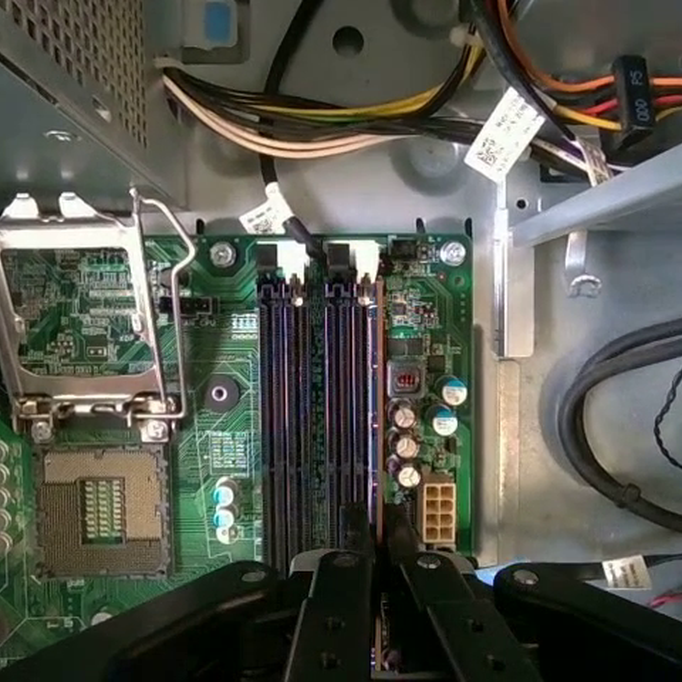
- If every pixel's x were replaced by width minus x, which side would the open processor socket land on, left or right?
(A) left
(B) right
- (B)
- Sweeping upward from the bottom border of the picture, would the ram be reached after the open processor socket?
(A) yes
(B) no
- (A)
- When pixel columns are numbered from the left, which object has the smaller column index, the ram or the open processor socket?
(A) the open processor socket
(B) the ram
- (A)
